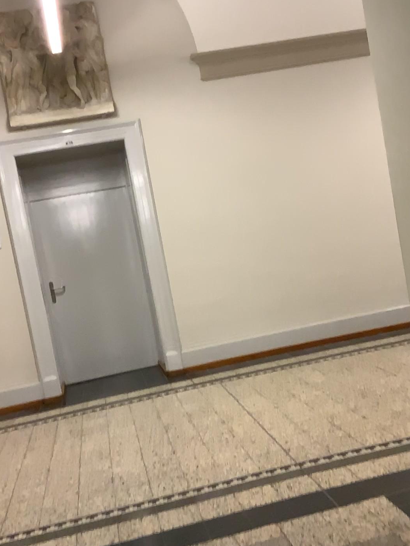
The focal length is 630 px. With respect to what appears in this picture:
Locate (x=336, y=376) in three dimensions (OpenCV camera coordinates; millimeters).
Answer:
(1046, 828, 5021)

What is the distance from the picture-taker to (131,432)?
4443 mm

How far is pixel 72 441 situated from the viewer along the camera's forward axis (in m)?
4.48

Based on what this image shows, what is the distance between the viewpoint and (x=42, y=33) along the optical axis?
13.9ft

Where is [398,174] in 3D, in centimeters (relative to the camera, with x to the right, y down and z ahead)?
(80, -41, 263)

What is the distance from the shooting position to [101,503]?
3322mm

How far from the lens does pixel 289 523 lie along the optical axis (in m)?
2.77

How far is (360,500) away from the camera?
2.87 m

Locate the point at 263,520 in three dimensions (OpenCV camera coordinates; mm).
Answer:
(261, 1114, 2833)

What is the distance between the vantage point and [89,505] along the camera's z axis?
10.9ft

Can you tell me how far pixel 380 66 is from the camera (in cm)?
264

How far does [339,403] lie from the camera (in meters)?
4.32
